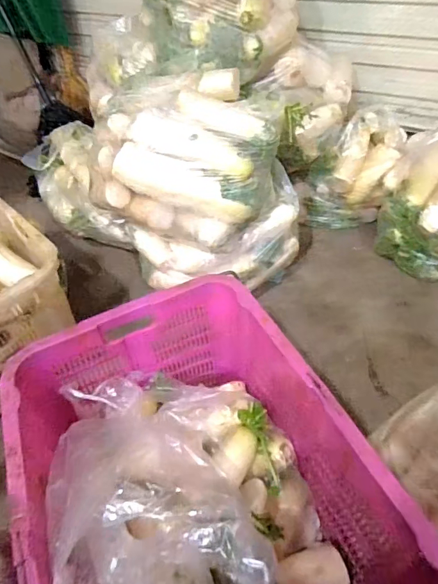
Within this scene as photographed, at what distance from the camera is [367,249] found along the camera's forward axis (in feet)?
4.404

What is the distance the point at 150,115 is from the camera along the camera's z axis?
890mm

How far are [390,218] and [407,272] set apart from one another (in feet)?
0.591

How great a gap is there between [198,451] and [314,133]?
0.934 metres

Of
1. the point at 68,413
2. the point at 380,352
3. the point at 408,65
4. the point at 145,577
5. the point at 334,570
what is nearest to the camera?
the point at 145,577

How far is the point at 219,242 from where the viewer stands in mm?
995

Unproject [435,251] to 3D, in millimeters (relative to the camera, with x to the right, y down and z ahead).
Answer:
(595, -112, 1176)

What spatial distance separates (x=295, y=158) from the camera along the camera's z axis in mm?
1273

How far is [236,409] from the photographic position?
838 millimetres

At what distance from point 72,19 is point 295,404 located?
1.998 metres

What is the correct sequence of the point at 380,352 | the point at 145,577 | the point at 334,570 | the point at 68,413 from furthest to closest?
the point at 380,352 > the point at 68,413 > the point at 334,570 > the point at 145,577

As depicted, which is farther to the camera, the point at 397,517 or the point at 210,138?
the point at 210,138

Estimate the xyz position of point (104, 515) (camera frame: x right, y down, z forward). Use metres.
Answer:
(-0.152, 0.296, 0.573)

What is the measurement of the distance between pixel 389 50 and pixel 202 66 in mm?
850

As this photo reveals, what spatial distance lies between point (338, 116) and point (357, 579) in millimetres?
1088

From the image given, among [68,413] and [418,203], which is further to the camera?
[418,203]

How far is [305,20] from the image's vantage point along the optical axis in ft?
4.797

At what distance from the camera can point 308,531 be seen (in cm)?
79.2

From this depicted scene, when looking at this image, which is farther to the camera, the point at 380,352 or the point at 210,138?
the point at 380,352

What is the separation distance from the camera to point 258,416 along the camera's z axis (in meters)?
0.830

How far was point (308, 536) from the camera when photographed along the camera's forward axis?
2.594ft

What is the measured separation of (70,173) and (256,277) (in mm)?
671

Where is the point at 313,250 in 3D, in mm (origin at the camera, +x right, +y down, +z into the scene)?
(302, -135, 1360)
